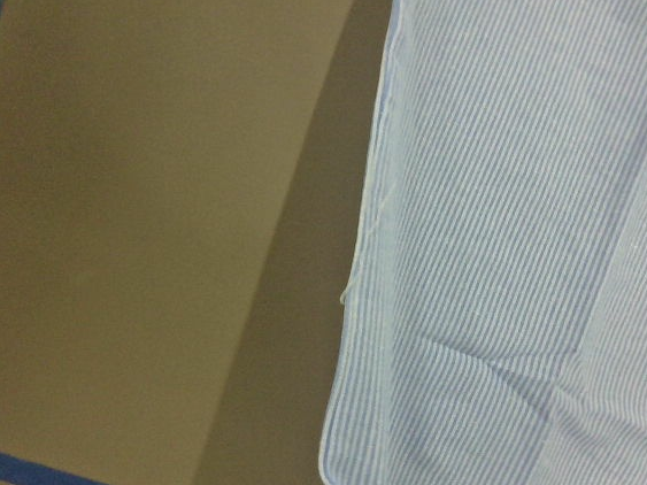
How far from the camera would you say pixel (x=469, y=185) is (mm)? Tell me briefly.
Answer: Around 217 millimeters.
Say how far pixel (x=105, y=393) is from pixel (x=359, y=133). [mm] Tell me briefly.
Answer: Close to 140 millimeters.
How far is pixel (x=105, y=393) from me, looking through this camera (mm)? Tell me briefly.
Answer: Close to 199 millimeters.
